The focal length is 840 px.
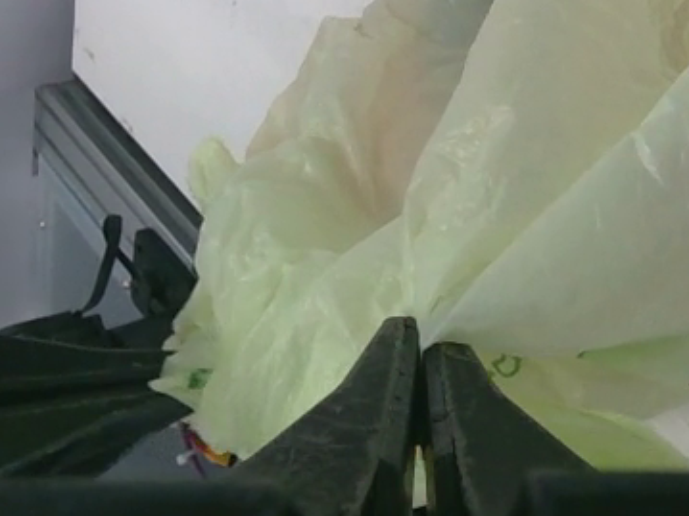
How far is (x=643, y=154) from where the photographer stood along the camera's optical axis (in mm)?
127

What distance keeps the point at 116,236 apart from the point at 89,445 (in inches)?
16.11

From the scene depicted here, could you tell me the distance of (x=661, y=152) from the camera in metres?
0.127

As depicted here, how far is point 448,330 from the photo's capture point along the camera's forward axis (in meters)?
0.132

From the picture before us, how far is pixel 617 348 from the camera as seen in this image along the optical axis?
0.148 metres

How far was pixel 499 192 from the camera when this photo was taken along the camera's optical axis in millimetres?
141

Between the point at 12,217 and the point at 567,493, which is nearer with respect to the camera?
the point at 567,493

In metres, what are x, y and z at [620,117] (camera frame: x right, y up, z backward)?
(0.049, 0.025, -0.142)

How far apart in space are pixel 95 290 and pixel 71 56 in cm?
20.4

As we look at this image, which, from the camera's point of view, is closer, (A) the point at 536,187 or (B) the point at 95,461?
(A) the point at 536,187

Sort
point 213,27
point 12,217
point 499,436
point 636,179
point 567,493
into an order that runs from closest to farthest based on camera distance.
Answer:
point 567,493
point 499,436
point 636,179
point 213,27
point 12,217

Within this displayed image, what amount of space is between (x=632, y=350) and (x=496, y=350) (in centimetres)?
3.2

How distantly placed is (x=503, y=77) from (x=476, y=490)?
0.092 metres

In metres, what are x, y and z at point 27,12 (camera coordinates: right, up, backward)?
(-0.247, 0.194, -0.677)

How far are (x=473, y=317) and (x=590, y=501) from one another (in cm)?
10.0

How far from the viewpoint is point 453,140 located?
15.0cm

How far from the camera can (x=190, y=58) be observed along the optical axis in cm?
52.4

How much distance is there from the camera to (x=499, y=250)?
139 millimetres

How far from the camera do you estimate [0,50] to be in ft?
2.252

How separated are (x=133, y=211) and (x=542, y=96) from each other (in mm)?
513

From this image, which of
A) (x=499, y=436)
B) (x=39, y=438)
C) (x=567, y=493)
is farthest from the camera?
(x=39, y=438)

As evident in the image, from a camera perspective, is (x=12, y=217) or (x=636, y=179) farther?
(x=12, y=217)

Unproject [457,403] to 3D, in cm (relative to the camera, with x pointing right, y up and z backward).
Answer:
(1.4, -1.7, -9.8)
